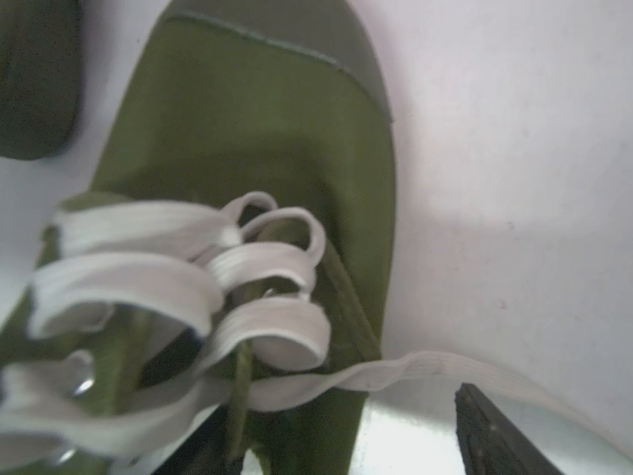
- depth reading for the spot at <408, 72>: 5 in.
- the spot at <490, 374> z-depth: 4 in.
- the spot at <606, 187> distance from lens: 4 in.
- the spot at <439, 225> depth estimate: 5 in.
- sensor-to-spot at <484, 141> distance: 5 in.
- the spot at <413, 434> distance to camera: 5 in.
